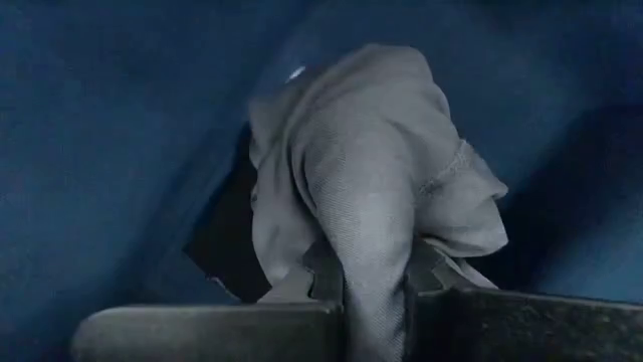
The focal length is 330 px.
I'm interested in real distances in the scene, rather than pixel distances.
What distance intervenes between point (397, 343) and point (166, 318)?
0.153ft

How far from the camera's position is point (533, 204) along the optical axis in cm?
23.2

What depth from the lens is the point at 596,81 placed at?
0.200 m

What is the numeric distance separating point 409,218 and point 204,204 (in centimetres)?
18.1

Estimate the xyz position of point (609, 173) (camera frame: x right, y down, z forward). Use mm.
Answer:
(179, -6, 202)

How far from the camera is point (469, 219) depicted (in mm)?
107

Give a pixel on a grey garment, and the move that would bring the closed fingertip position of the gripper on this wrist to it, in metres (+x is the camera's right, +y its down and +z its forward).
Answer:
(374,287), offset (0.001, 0.004, -0.036)

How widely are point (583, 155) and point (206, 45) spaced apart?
0.249 meters

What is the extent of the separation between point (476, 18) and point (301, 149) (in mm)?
185

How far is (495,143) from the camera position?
23.4 cm

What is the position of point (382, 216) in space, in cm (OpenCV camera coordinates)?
(1.5, 0.8, 8.2)

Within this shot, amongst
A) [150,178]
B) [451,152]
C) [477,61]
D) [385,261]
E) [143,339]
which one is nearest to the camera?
[143,339]

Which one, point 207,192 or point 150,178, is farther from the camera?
point 207,192

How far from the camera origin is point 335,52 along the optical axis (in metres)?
0.221

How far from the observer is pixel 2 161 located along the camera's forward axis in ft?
0.329

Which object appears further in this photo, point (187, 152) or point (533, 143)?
point (533, 143)

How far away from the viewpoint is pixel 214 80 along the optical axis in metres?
0.164

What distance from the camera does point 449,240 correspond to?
0.361ft
